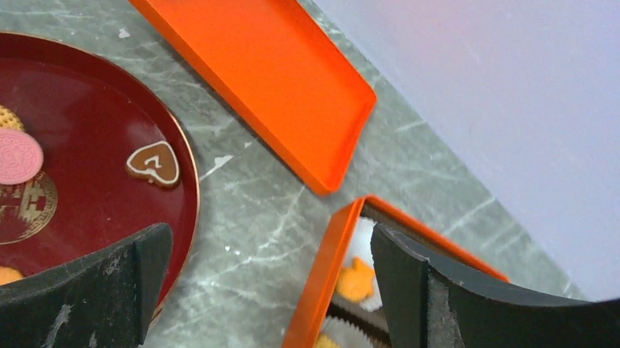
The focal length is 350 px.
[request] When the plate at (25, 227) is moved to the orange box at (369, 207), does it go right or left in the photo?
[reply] right
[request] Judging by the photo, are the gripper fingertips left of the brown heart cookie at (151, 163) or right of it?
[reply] right
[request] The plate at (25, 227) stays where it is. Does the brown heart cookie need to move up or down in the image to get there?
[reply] down
